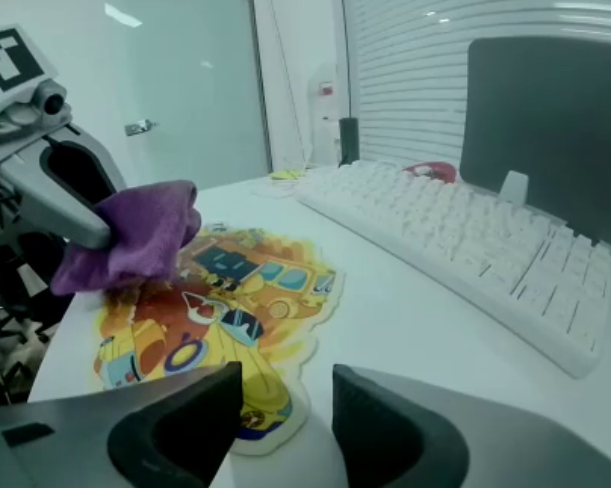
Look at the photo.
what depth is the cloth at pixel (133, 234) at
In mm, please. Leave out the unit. 134
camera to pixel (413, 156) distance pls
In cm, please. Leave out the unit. 50.1
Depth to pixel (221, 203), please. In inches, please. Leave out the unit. 14.7
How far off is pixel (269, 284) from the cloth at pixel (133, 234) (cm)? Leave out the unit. 10.9
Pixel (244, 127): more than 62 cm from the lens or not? yes
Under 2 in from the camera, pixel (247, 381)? no
